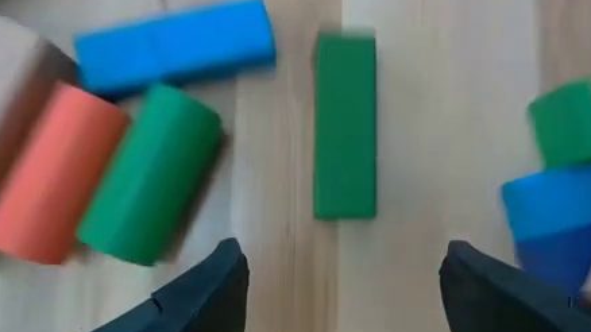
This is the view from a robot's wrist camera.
In the robot's view, is the green bar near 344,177 wider than 0.5 inches? True or false?
true

To reach the long green block near 165,157, does the green bar need to go left or right, judging by the image?
left

